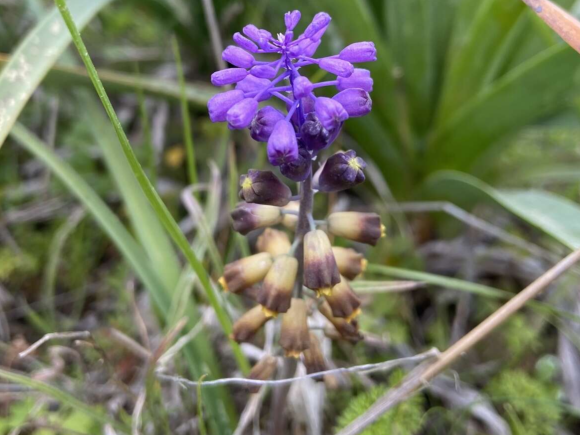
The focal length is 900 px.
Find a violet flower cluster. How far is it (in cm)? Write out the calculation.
Location: (273, 201)
Opposite edges: (292, 11), (307, 369)
Apparent size = sqrt((307 - 292)^2 + (369 - 11)^2) = 358 px
Physical size: about 5.5 cm
Depth = focal length * physical size / apparent size = 900 * 5.5 / 358 = 13.8 cm
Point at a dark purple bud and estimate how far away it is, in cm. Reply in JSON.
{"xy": [319, 262], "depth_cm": 13.6}
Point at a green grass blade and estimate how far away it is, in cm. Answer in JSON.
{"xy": [95, 79], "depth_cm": 12.3}
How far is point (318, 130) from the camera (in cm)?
13.0
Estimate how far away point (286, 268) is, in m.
0.145
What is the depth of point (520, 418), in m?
0.197
